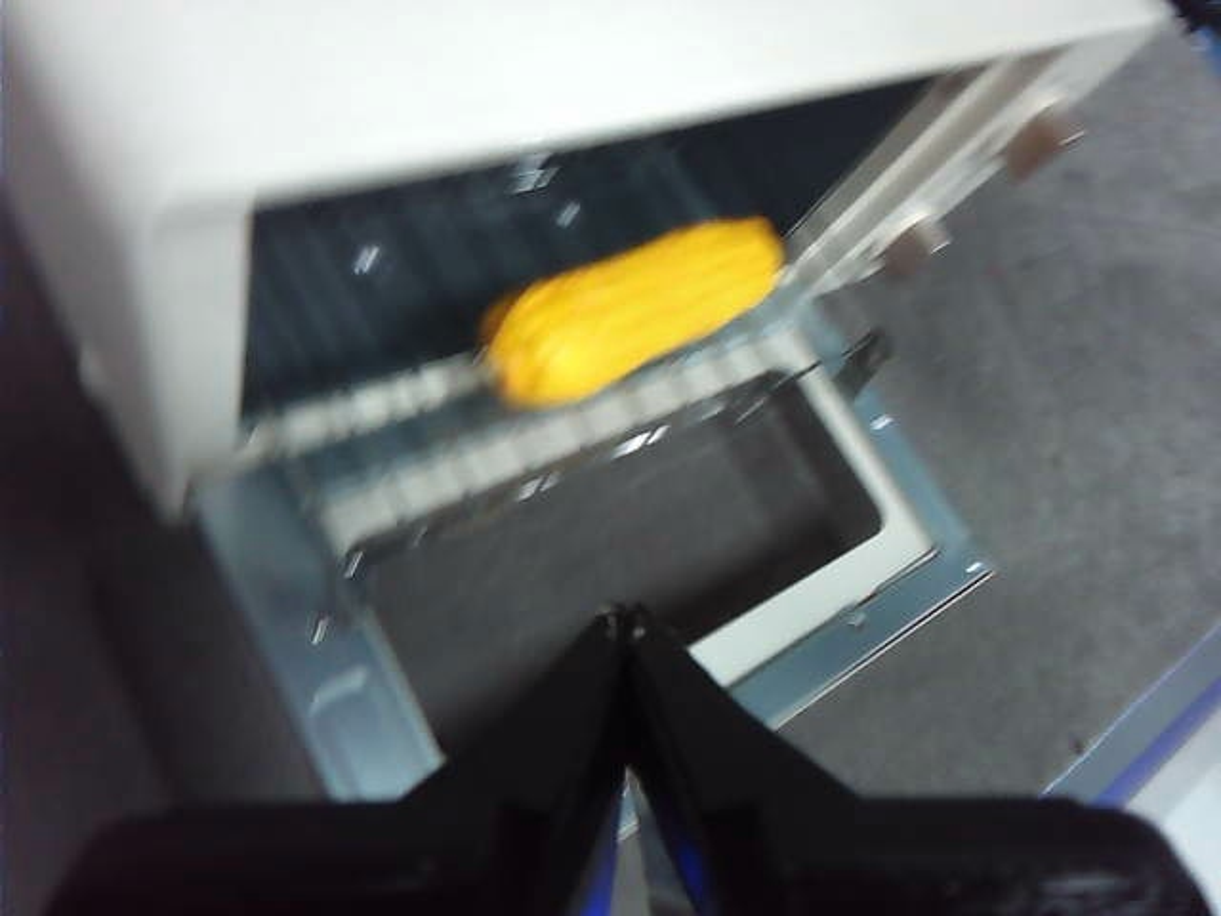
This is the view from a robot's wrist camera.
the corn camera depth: 11.2in
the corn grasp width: 1.5in
